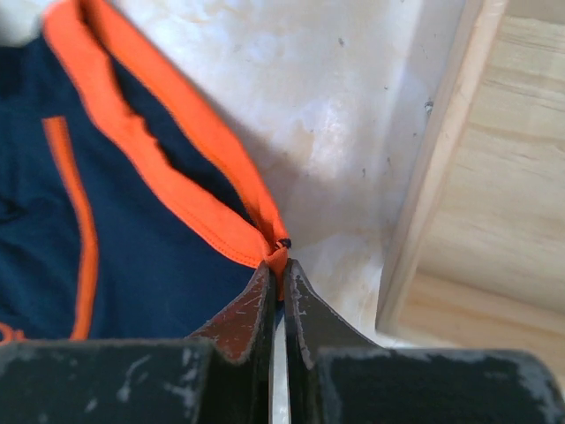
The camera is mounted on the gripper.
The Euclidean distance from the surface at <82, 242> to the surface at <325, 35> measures 17 centimetres.
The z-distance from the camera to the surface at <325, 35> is 15 centimetres.
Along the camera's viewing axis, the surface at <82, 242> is 22 centimetres out.
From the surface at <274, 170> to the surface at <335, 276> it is 6 centimetres.
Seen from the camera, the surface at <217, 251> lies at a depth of 19 centimetres.
